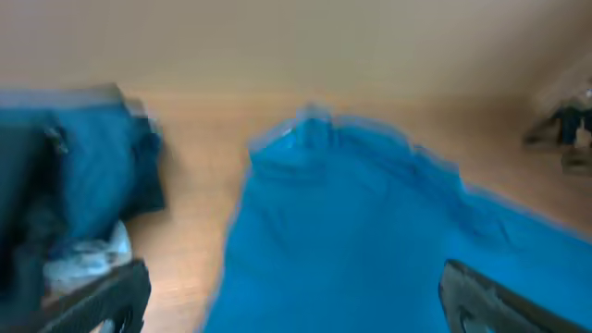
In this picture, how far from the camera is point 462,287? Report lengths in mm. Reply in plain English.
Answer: That's 83 millimeters.
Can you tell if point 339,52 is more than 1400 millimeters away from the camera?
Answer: no
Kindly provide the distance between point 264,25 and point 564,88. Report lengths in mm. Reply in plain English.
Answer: Roughly 893 millimeters.
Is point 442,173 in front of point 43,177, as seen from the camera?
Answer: no
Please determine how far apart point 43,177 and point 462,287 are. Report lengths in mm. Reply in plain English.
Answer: About 387 millimeters apart.
